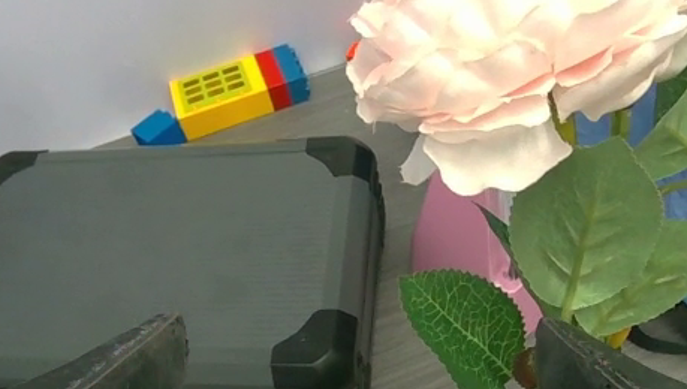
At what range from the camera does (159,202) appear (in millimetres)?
505

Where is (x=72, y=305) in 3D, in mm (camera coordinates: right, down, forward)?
(-191, 79, 458)

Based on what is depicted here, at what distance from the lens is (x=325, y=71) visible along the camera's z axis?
741 mm

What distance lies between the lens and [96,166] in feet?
1.79

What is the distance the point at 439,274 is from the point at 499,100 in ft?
0.19

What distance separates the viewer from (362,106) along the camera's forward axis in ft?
0.47

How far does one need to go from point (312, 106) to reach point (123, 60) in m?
0.20

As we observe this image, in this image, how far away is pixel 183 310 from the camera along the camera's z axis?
1.438 ft

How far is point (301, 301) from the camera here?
42.6 cm

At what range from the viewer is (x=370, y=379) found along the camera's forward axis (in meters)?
0.49

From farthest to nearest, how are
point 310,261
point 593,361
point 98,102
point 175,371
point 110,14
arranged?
1. point 98,102
2. point 110,14
3. point 310,261
4. point 175,371
5. point 593,361

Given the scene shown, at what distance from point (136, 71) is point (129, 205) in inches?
9.48

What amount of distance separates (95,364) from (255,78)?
612mm

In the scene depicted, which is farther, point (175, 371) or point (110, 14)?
point (110, 14)

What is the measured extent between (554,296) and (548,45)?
0.07 meters

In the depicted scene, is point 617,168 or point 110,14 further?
point 110,14

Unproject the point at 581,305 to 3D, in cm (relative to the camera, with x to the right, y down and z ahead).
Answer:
(5.8, 2.7, 15.4)

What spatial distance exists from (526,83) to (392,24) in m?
0.03

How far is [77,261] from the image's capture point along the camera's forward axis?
484 millimetres

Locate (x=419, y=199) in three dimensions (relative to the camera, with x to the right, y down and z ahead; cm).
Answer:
(7.0, 0.6, 59.3)

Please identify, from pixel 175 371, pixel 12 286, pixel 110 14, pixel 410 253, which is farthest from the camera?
pixel 110 14

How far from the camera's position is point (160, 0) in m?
0.66
